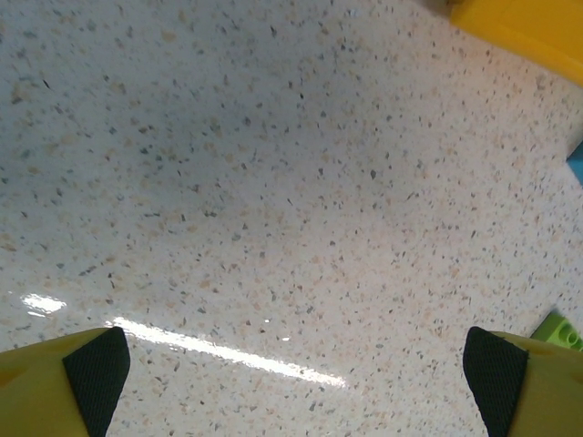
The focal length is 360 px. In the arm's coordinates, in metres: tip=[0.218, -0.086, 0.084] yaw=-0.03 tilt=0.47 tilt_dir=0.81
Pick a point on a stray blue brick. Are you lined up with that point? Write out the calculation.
Stray blue brick: pixel (576, 159)
Going straight down, the gripper lands at: (245, 272)
Error right in the picture ≈ 0.197 m
Error up in the picture ≈ 0.053 m
Picture right, in the arm's axes = (cos(yaw), sin(yaw)) = (cos(-0.03), sin(-0.03)) = (1.000, -0.030)
Picture up, in the arm's axes = (-sin(yaw), cos(yaw)) = (0.030, 1.000)
Move = error right * picture right + error up * picture up = 0.197 * (1.000, -0.030) + 0.053 * (0.030, 1.000) = (0.199, 0.047) m
New position = tip + move = (0.218, -0.086) + (0.199, 0.047) = (0.417, -0.039) m
Distance to move = sqrt(0.199^2 + 0.047^2) = 0.204 m
Lined up (within 0.02 m)? 0.204 >= 0.02, so no
